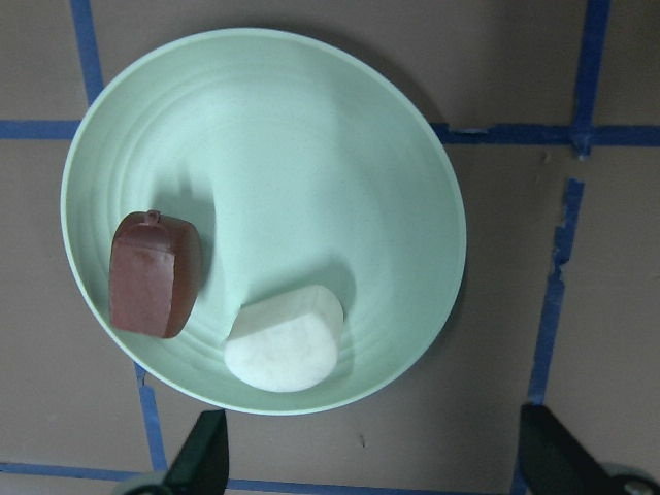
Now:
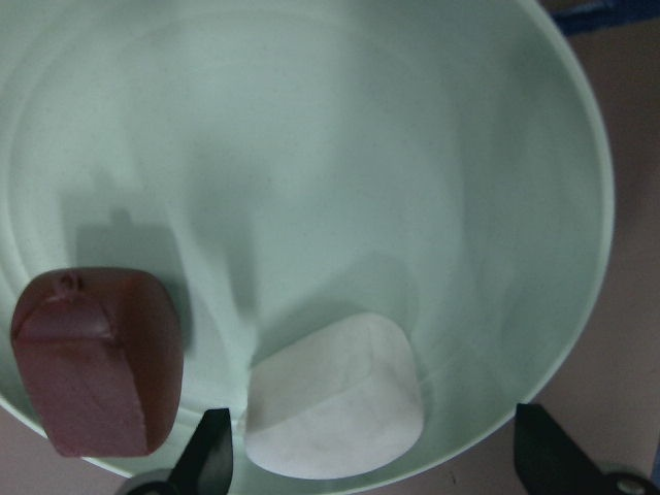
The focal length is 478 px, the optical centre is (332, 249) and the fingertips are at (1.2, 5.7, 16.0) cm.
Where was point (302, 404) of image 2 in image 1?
[265, 326]
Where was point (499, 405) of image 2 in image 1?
[394, 367]
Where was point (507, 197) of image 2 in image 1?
[415, 230]
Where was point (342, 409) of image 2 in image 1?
[289, 332]
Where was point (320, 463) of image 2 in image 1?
[268, 371]
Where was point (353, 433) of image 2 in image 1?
[292, 351]
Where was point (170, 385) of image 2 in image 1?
[189, 298]
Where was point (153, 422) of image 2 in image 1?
[174, 316]
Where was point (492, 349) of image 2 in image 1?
[396, 331]
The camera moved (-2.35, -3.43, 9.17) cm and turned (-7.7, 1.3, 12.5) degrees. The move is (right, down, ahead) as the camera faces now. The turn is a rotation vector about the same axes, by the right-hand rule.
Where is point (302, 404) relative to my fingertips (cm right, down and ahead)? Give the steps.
Same point in image 1: (265, 326)
Lens distortion: small
With the camera's turn undone = (265, 326) rotated by (7.7, -1.3, -12.5) degrees = (266, 275)
Shift in y = 275 - 404 = -129 px
Pixels from centre = 275 - 249 = 26 px
Depth = (focal length · move down - pixels from centre · move ahead) / shift = (478 · (-3.43) - 26 · 9.17) / (-129) = (-1639.54 - 238.42) / (-129) = -1877.96 / (-129) = 14.6 cm
Right of the camera = (x - centre x) · depth / focal length = (302 - 332) · 14.6 / 478 = -0.9 cm
Down from the camera = (y - centre y) · depth / focal length = (404 - 249) · 14.6 / 478 = 4.7 cm
Offset = (right, down, depth) - fingertips = (-0.9, 4.7, 14.6) - (1.2, 5.7, 16.0) = (-2.1, -1.0, -1.4) cm
Would closing now pinch that exact spot? maybe
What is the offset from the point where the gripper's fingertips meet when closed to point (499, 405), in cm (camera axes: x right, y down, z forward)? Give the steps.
Same point in image 1: (394, 367)
Lens distortion: small
With the camera's turn undone = (394, 367) rotated by (7.7, -1.3, -12.5) degrees = (398, 286)
Shift in y = 286 - 405 = -119 px
Pixels from centre = 286 - 249 = 37 px
Depth = (focal length · move down - pixels from centre · move ahead) / shift = (478 · (-3.43) - 37 · 9.17) / (-119) = (-1639.54 - 339.29) / (-119) = -1978.83 / (-119) = 16.6 cm
Right of the camera = (x - centre x) · depth / focal length = (499 - 332) · 16.6 / 478 = 5.8 cm
Down from the camera = (y - centre y) · depth / focal length = (405 - 249) · 16.6 / 478 = 5.4 cm
Offset = (right, down, depth) - fingertips = (5.8, 5.4, 16.6) - (1.2, 5.7, 16.0) = (4.6, -0.3, 0.6) cm
Would closing now pinch that exact spot? maybe
